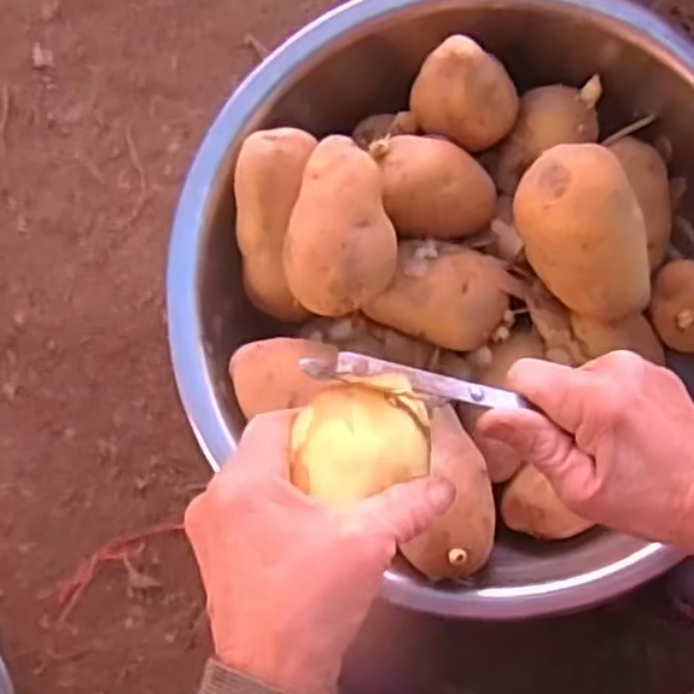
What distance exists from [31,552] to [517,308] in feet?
1.362

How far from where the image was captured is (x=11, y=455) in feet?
2.219

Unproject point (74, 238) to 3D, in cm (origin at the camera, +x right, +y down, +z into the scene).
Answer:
(-20.3, -8.2, 67.4)

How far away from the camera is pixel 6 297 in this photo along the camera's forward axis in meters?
0.681

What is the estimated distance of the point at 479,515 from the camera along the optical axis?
0.482 m

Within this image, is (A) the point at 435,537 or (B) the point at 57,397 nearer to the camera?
(A) the point at 435,537

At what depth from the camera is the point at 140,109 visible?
0.675 metres

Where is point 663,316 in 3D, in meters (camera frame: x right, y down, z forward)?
(0.216, -0.021, 0.542)

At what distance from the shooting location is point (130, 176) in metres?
0.670

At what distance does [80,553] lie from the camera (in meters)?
0.664

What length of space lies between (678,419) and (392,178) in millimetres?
237

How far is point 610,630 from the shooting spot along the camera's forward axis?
59.4 cm

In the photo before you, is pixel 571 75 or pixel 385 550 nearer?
pixel 385 550

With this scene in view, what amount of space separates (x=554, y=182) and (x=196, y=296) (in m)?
0.230

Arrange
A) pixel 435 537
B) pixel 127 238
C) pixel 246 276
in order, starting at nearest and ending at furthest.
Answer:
pixel 435 537 → pixel 246 276 → pixel 127 238

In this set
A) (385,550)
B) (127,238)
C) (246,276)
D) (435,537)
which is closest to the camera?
(385,550)

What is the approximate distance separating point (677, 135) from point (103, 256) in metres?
0.432

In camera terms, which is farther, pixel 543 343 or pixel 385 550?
pixel 543 343

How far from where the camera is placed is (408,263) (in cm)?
52.9

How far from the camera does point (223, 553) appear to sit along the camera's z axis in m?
0.321

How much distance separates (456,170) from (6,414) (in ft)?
1.302

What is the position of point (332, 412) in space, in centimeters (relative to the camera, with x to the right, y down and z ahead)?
(-0.4, 2.7, 34.8)

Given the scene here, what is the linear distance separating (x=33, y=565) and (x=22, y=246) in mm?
244
